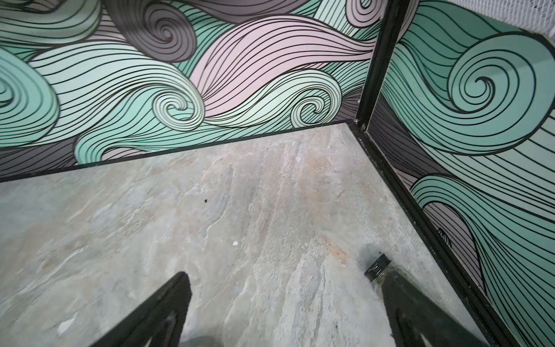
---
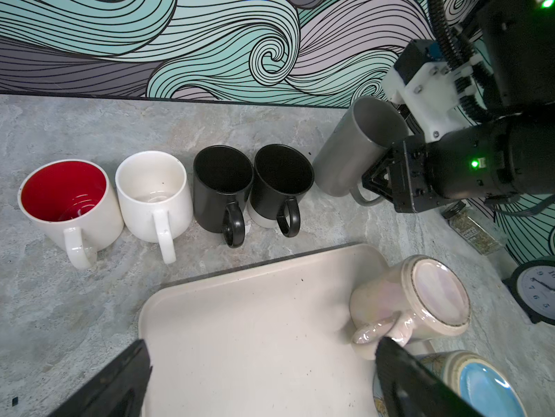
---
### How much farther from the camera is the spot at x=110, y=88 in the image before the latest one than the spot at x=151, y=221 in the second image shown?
128 millimeters.

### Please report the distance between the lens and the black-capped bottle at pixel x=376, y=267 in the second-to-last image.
About 275 millimeters.

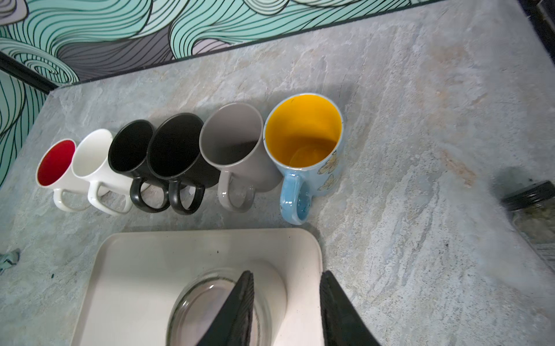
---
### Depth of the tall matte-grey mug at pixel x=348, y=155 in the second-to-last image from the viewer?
About 294 millimeters.

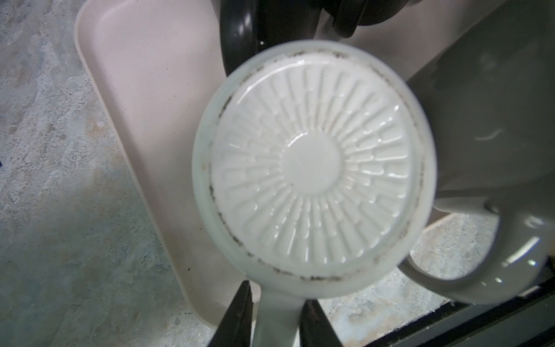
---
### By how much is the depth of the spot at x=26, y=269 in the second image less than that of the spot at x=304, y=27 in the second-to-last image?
178 millimeters.

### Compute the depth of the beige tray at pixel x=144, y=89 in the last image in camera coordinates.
About 162 millimeters.

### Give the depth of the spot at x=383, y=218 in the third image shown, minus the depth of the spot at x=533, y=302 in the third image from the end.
-184 millimeters.

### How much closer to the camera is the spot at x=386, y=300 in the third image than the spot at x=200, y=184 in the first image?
191 millimeters.

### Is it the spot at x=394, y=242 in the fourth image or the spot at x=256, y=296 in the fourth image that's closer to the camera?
The spot at x=394, y=242 in the fourth image.

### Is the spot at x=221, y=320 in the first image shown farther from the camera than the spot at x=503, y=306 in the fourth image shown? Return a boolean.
True

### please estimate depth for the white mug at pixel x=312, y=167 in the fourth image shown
About 76 millimeters.

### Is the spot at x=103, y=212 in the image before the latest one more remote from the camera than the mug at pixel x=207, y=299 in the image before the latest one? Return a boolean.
True

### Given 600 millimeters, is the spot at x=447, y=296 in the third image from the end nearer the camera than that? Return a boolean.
True

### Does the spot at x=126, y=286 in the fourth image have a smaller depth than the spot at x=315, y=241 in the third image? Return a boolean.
True

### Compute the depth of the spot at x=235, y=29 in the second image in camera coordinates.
About 476 millimeters.

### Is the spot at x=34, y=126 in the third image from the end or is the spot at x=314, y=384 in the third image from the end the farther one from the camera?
The spot at x=34, y=126 in the third image from the end.

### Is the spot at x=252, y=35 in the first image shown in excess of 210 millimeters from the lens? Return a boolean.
True

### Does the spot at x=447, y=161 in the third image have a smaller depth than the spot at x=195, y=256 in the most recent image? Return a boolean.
False

